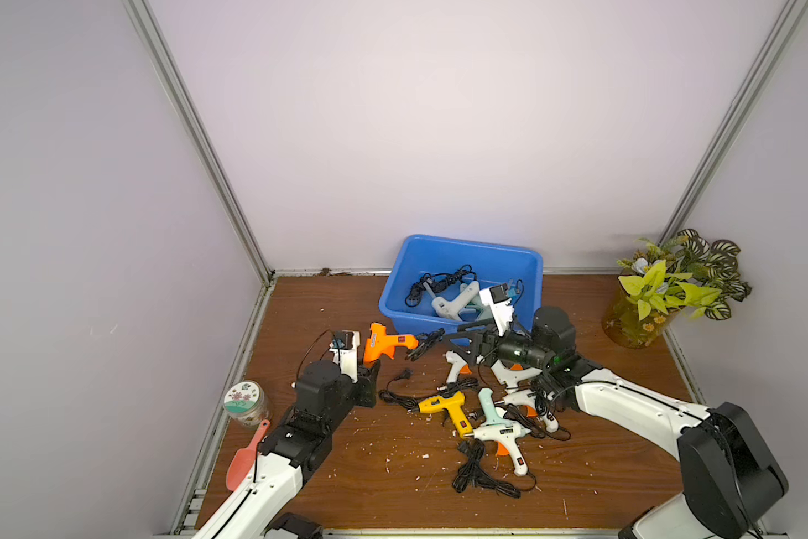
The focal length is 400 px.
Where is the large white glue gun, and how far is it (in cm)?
(452, 309), 111.0 cm
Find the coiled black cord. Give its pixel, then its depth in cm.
(473, 449), 87.0 cm
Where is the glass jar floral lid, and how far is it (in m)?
(245, 401), 0.881 m
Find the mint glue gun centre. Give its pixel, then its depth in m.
(491, 416), 0.913 m
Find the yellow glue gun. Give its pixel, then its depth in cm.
(453, 402), 94.1 cm
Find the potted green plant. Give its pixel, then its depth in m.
(667, 280), 0.952 m
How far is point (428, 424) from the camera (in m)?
0.934
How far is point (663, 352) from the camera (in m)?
1.069
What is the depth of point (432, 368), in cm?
103.1
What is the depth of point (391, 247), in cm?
116.5
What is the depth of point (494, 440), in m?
0.873
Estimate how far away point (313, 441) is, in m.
0.596
